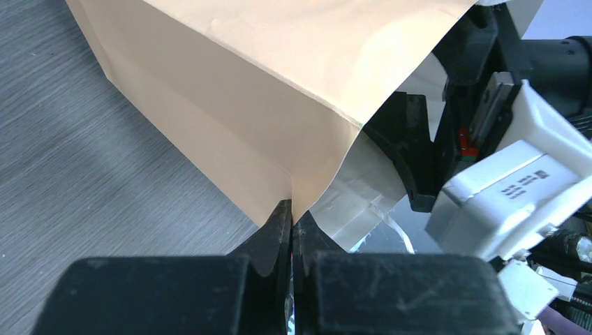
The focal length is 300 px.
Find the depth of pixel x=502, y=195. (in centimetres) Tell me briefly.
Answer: 10.2 cm from the camera.
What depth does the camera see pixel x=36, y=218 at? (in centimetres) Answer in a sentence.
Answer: The depth is 25.9 cm.
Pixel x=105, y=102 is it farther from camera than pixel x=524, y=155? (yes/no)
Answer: yes
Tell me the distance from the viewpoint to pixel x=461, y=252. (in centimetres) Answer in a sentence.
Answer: Its depth is about 11.5 cm.
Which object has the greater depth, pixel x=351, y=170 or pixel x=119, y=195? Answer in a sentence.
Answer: Pixel x=119, y=195 sits farther back.
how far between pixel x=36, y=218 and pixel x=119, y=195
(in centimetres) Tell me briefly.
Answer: Close to 6.5 cm.
